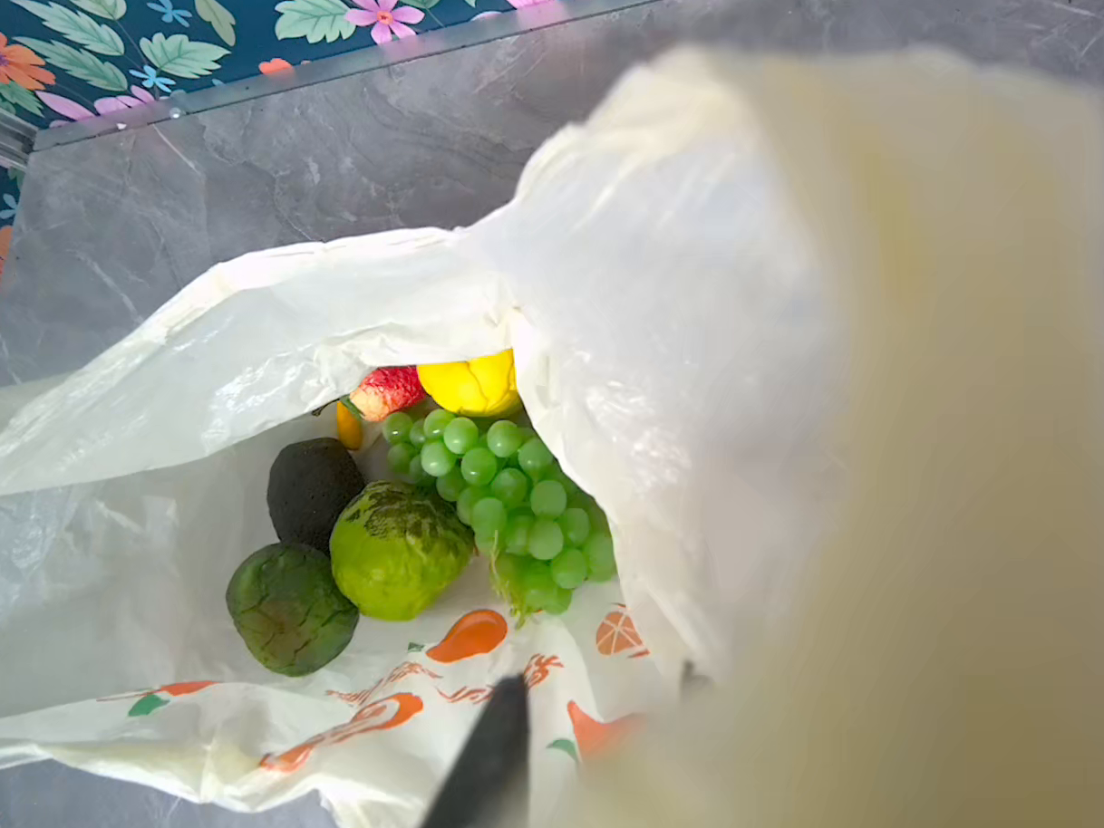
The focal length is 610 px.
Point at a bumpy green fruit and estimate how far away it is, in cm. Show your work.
Position in the image: (395, 552)
Edges: (350, 503), (440, 595)
Size in pixels = √((440 − 350)² + (595 − 503)²) = 129 px
Real size ≈ 6.6 cm
Depth = focal length × real size / size in pixels = 610 × 6.6 / 129 = 31.2 cm
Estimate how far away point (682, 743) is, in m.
0.151
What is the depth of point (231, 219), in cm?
51.1
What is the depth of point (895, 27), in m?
0.364
